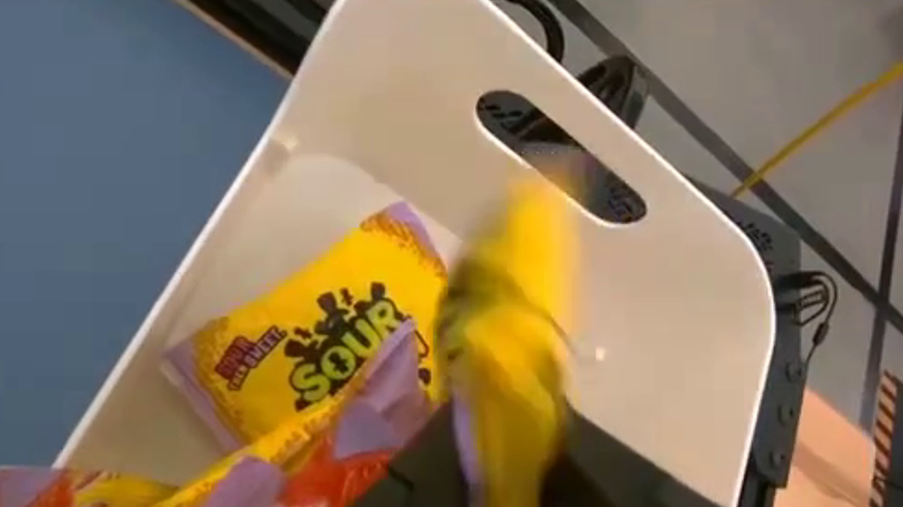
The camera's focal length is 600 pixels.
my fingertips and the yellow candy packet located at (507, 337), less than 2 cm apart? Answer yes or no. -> no
